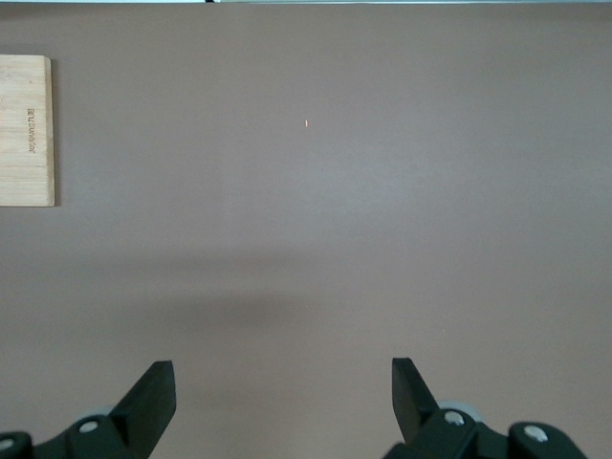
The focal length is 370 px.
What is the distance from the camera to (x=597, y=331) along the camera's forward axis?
625 mm

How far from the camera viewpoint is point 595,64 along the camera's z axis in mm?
595

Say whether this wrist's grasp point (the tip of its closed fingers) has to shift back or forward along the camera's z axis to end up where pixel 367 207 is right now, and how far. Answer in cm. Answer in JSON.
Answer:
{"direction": "forward", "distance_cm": 44.8}

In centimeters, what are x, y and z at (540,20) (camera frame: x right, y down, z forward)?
(37.4, -33.9, 59.0)

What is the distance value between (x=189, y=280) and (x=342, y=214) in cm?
27.9

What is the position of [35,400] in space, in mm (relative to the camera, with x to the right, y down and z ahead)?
(-472, 293, 635)

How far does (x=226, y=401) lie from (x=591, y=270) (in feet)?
2.17

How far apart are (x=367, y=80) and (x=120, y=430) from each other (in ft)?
1.95

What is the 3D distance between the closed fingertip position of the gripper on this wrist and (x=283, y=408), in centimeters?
53.4

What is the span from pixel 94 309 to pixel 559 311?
0.79 meters

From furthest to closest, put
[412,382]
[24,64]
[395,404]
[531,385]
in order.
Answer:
1. [531,385]
2. [24,64]
3. [395,404]
4. [412,382]

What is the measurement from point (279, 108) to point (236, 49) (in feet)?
0.39

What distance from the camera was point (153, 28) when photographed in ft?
1.94

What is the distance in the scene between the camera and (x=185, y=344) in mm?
628

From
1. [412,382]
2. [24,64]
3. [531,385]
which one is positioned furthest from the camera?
[531,385]

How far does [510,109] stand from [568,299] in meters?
0.34

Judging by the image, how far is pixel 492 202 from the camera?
0.61 meters

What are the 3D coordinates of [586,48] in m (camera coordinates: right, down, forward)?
(0.449, -0.295, 0.593)

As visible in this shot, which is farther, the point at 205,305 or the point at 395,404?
the point at 205,305

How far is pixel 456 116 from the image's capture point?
0.60 m

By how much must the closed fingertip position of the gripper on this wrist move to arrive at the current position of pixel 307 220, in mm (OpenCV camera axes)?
(9, -77, 450)

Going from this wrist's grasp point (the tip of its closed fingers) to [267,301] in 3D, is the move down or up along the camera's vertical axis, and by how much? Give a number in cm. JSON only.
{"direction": "down", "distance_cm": 5.9}

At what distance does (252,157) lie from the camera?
606mm

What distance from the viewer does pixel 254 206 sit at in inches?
24.08

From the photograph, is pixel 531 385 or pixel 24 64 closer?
pixel 24 64

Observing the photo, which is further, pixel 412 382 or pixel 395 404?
pixel 395 404

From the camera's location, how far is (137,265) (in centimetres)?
61.9
